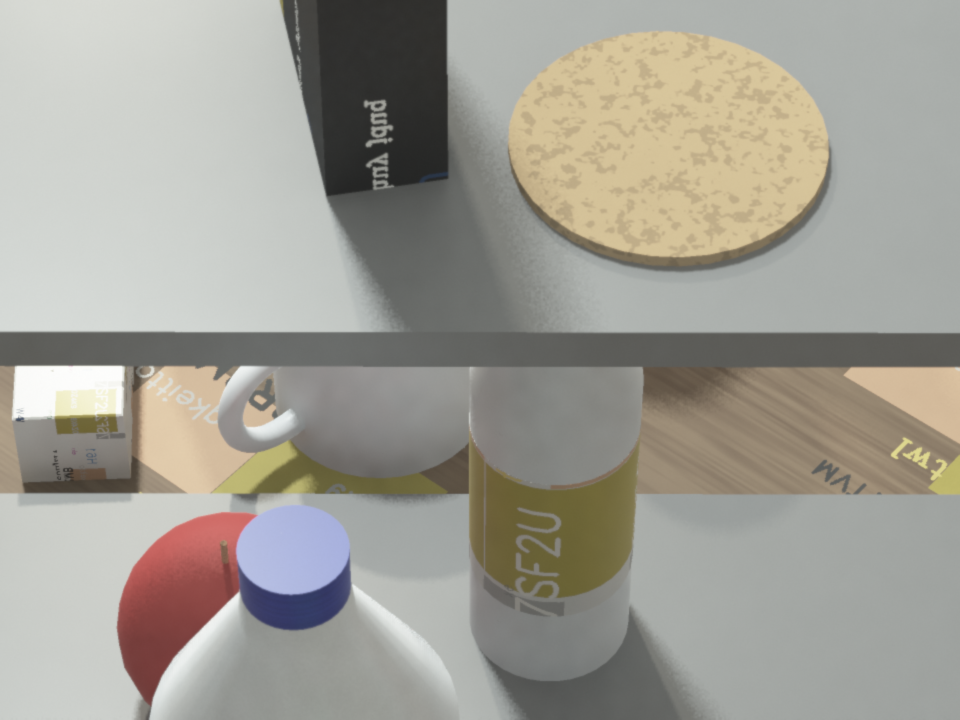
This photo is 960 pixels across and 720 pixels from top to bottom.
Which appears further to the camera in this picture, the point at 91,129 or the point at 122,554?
the point at 122,554

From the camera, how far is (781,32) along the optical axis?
1.001 metres

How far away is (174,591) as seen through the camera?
1110 mm

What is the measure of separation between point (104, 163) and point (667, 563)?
1.111 feet

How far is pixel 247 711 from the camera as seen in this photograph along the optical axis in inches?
33.74

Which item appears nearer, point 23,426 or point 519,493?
point 519,493

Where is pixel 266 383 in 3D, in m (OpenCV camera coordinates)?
(-0.087, 0.010, 1.289)

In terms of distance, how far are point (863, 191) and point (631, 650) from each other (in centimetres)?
28.4

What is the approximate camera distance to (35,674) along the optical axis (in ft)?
3.851

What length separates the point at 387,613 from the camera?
88.7cm

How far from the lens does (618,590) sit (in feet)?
3.778

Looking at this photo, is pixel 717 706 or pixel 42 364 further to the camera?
pixel 717 706

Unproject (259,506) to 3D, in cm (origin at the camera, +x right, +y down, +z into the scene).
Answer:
(-8.5, 5.7, 122.7)

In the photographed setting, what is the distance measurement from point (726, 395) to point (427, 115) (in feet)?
1.245

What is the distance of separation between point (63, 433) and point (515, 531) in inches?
8.47

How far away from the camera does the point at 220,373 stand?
4.240 feet

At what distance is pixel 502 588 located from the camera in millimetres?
1140
